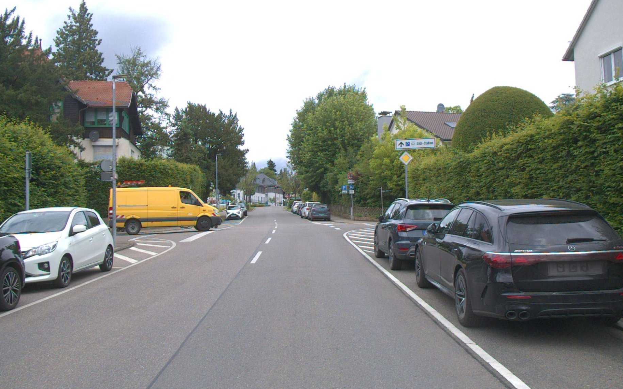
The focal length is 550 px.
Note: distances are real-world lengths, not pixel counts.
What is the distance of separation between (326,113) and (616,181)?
5665 cm

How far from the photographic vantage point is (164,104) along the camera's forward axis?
211 feet

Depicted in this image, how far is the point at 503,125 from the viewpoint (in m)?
17.5

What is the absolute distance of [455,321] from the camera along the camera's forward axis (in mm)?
7094

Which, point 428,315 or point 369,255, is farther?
point 369,255

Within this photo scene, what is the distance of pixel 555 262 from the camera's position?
5.89 meters

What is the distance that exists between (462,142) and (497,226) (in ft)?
40.8

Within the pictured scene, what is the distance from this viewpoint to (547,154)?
1200 cm

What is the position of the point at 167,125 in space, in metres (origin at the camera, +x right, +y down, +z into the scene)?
(-16.79, -7.72, 64.19)

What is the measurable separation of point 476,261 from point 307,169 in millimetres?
63396

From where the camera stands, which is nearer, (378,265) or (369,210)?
(378,265)

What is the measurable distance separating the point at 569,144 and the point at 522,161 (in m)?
2.33

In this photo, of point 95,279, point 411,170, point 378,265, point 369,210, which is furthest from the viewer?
point 369,210

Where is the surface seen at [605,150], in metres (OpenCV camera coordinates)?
(5.05, -0.72, 9.48)

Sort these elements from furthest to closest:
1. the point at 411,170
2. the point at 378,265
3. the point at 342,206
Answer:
the point at 342,206
the point at 411,170
the point at 378,265

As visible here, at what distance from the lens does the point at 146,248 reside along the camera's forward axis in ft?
62.6

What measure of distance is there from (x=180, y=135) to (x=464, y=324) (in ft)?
166

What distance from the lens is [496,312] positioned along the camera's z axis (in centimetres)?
595

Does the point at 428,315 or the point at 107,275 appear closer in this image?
the point at 428,315

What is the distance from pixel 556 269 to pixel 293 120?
67557mm

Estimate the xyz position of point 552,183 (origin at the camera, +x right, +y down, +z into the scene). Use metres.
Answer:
(5.17, -0.22, 11.84)

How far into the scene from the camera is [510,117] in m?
17.6

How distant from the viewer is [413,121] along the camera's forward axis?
2105 inches
